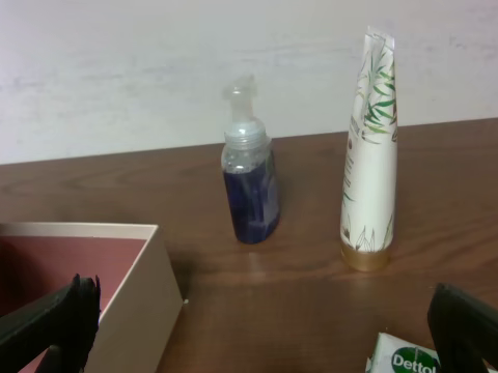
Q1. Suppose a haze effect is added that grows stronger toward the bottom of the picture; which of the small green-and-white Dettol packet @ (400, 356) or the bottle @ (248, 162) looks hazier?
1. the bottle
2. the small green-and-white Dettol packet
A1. 2

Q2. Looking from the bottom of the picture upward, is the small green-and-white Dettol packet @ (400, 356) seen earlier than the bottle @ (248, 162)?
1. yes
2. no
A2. 1

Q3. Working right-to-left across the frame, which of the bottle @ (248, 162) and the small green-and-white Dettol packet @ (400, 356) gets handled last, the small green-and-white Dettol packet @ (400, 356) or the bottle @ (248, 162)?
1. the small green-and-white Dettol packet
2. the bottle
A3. 2

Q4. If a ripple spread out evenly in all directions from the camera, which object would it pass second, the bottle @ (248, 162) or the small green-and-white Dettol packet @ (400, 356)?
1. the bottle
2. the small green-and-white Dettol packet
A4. 1

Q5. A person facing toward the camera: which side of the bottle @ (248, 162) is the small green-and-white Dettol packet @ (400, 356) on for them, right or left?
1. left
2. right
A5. 1

